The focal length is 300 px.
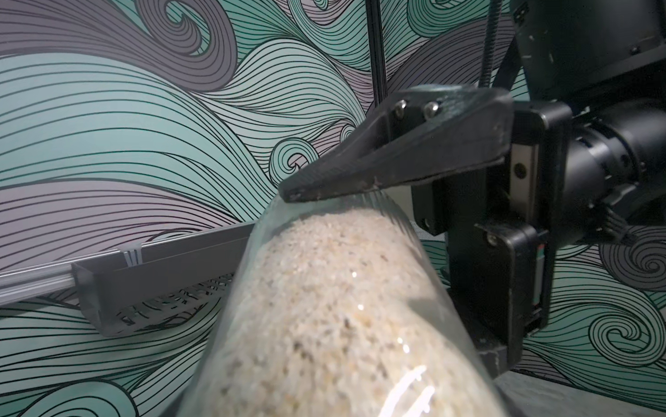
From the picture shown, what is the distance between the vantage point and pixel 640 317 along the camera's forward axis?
1.896ft

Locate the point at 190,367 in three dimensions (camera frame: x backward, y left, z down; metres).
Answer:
(-0.485, 0.228, 0.239)

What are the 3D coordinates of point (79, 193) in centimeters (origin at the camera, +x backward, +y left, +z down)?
(-38.9, 31.9, -1.8)

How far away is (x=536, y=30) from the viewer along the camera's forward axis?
161 mm

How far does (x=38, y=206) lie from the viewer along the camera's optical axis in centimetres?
36.2

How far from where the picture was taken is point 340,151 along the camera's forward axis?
0.117 meters

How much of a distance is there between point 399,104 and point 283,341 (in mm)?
99

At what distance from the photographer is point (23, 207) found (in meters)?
0.352

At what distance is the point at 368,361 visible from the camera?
60 mm

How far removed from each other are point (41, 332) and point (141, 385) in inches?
5.63

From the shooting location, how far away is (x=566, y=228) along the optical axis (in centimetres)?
12.4

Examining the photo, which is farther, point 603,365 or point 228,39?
point 603,365

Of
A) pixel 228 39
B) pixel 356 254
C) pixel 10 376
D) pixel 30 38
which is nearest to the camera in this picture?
pixel 356 254

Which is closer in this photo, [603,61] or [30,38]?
[603,61]

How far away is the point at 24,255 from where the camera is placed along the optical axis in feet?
1.148

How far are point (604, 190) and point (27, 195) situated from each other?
51.8 cm

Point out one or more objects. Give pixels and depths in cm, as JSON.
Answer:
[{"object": "jar", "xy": [330, 343], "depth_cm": 6.2}]

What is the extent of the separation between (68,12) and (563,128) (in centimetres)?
53.8
